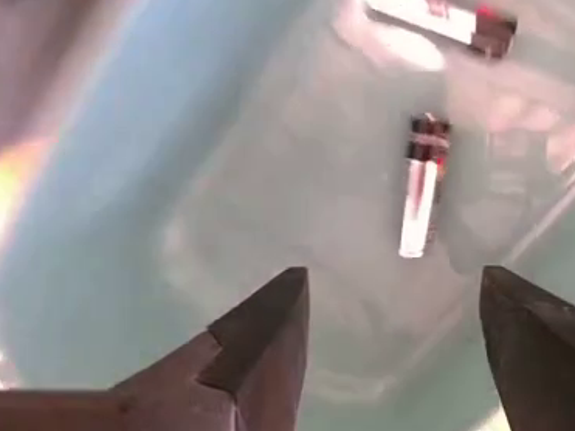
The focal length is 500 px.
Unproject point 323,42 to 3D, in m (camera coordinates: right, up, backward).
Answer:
(0.013, 0.062, -0.177)

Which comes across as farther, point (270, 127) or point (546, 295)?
point (270, 127)

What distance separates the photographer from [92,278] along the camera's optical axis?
0.583 feet

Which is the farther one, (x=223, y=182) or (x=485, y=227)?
(x=223, y=182)

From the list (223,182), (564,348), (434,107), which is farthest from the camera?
(223,182)

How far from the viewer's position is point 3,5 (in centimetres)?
20.6

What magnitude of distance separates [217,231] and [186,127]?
0.045 m

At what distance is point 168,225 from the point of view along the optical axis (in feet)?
0.701

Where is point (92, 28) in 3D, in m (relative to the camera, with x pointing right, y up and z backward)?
(-0.073, 0.071, -0.196)

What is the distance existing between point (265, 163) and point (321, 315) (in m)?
0.066

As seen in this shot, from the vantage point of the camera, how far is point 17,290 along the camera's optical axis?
0.150 meters

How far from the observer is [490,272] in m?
0.099

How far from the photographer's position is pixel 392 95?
0.176 metres

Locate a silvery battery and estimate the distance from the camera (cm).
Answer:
[420,188], 17.8 cm

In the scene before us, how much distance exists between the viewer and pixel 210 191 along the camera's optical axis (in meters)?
0.206

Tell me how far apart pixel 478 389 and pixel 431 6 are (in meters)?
0.149

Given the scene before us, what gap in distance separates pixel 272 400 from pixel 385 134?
0.126 m

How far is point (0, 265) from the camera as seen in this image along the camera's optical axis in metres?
0.144
